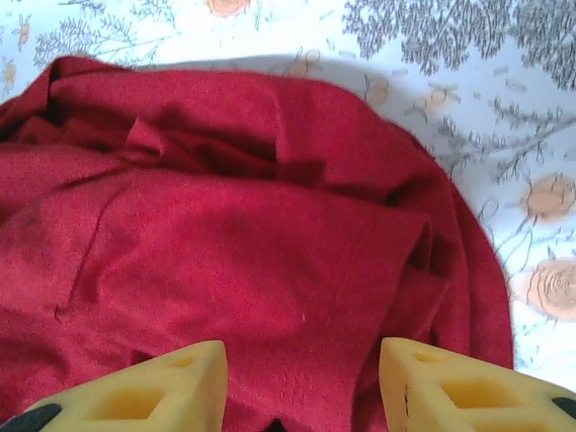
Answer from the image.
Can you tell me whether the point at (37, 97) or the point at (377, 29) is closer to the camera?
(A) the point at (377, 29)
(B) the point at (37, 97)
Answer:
(A) the point at (377, 29)
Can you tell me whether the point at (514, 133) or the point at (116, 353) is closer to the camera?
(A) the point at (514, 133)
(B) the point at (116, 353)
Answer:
(A) the point at (514, 133)
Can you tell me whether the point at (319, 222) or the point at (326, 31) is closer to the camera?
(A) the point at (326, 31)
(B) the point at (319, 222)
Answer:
(B) the point at (319, 222)
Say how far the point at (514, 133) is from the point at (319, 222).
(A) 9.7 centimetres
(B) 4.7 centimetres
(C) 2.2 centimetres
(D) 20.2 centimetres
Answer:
(A) 9.7 centimetres
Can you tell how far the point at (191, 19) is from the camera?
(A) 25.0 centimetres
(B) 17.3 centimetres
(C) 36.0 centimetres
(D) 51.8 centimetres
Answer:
(A) 25.0 centimetres
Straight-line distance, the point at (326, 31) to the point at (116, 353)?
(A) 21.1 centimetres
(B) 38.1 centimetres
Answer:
(A) 21.1 centimetres
